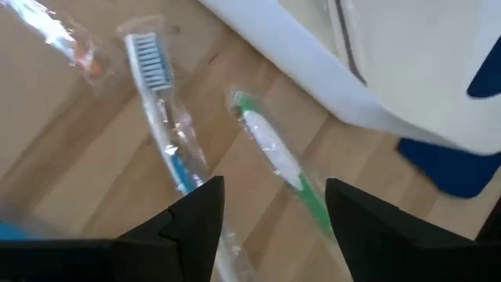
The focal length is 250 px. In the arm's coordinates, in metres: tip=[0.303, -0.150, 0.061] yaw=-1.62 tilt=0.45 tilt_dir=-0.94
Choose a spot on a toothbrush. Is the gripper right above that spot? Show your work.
Toothbrush: at (260, 128)
Spot straight below the gripper: (240, 168)
Error right in the picture ≈ 0.012 m
Error up in the picture ≈ 0.025 m
Picture right, in the arm's axes = (cos(yaw), sin(yaw)) = (cos(-1.62), sin(-1.62)) = (-0.049, -0.999)
Picture up, in the arm's axes = (-sin(yaw), cos(yaw)) = (0.999, -0.049)
Move = error right × picture right + error up × picture up = 0.012 × (-0.049, -0.999) + 0.025 × (0.999, -0.049) = (0.024, -0.013) m
Target = tip + move = (0.303, -0.150) + (0.024, -0.013) = (0.327, -0.163) m
Length of the move = √(0.024² + (-0.013)²) = 0.027 m
Lined up (within 0.02 m)? 0.027 ≥ 0.02, so no
